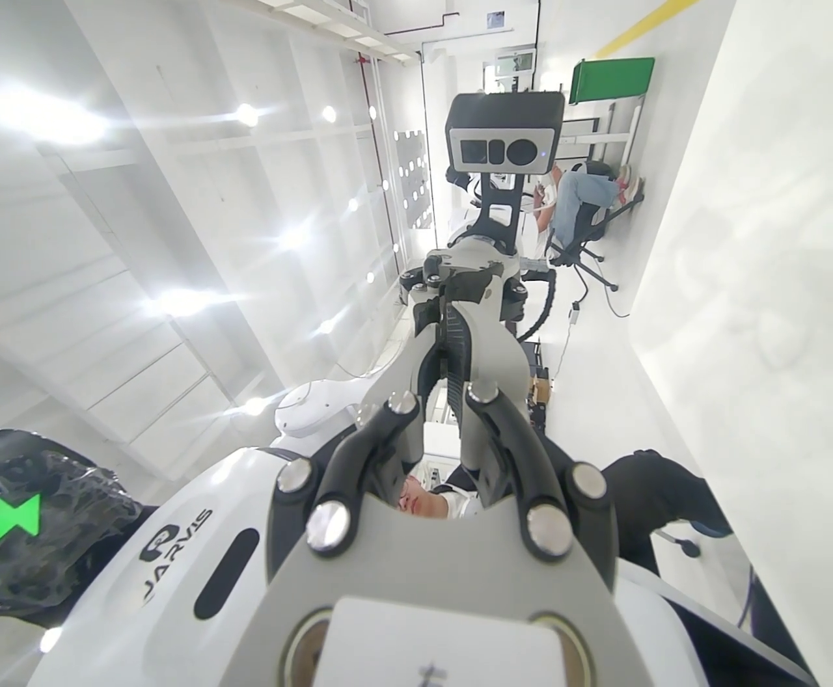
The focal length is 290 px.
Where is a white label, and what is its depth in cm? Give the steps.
Pixel: (377, 643)
Opposite edges: (325, 642), (559, 642)
Size in the image = 559 - 325 = 234 px
Actual size ≈ 3.6 cm
Depth = focal length · actual size / size in the image = 290 · 3.6 / 234 = 4.5 cm
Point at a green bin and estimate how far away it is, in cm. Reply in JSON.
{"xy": [597, 79], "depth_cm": 204.5}
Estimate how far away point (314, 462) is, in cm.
7.5
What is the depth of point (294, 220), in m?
3.823
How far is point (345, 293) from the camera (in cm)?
487.7
